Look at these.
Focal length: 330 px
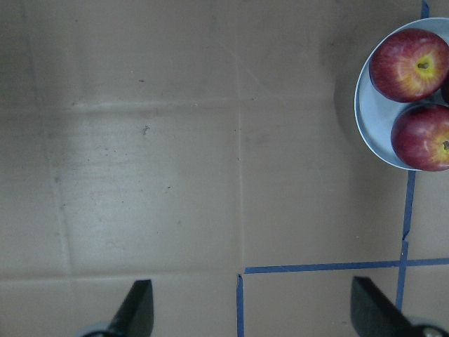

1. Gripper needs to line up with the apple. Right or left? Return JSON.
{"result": "right"}
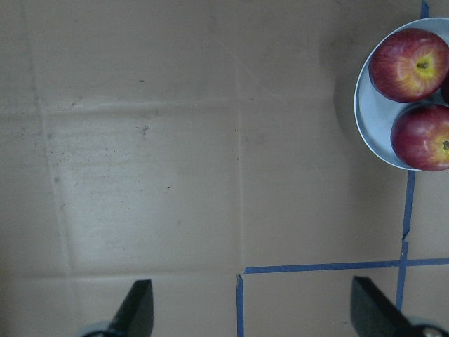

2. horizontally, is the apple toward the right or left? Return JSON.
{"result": "right"}
